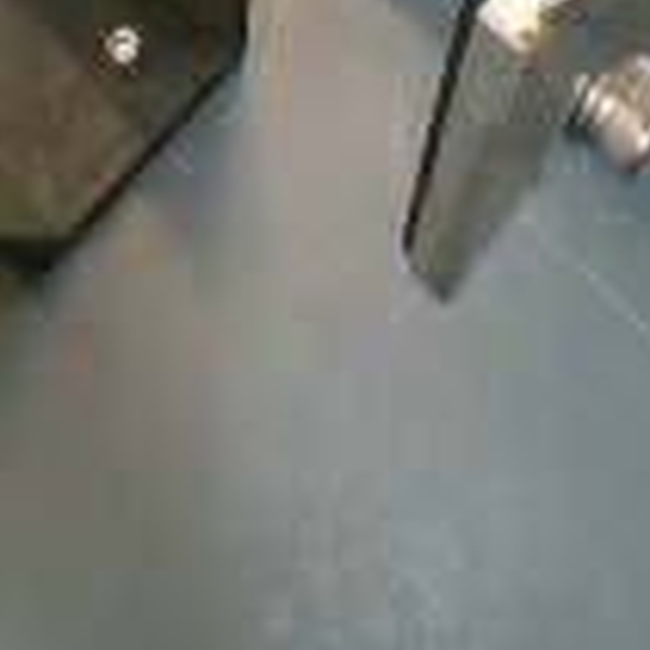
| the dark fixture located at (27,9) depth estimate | 285 millimetres |
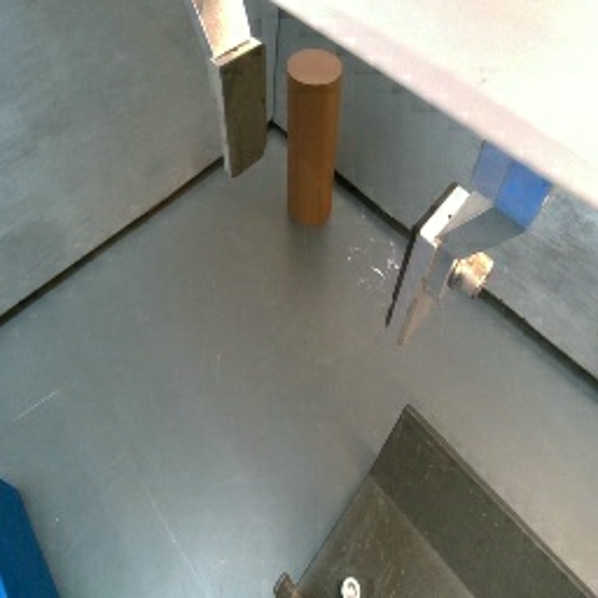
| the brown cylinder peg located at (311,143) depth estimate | 277 millimetres |
